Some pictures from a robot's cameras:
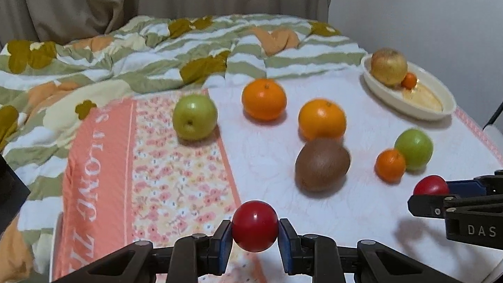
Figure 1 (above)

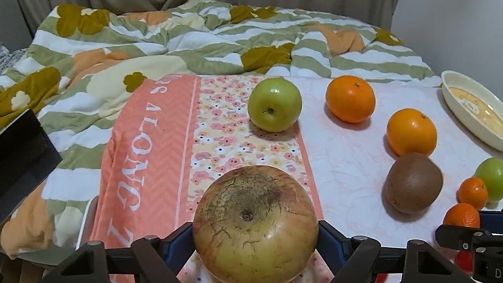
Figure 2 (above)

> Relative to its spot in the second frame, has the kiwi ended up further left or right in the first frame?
left
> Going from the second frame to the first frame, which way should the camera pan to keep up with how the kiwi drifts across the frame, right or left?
left
